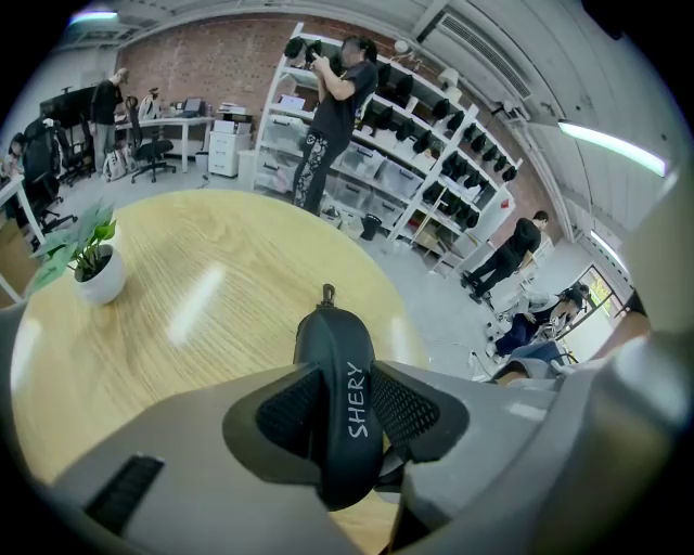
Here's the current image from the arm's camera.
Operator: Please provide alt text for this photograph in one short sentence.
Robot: A gripper holds a black item marked "SHERY" over a round wooden table in a busy workspace.
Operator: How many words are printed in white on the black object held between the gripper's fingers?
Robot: There is one word printed on the black object.
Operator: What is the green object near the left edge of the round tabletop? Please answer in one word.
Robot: Plant
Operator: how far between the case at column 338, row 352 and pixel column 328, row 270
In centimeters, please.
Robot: 15.9
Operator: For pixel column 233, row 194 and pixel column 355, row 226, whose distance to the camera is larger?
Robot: pixel column 355, row 226
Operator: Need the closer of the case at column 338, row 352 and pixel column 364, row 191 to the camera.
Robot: case at column 338, row 352
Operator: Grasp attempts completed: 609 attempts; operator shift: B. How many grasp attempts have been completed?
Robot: A total of 609 grasp attempts have been completed.
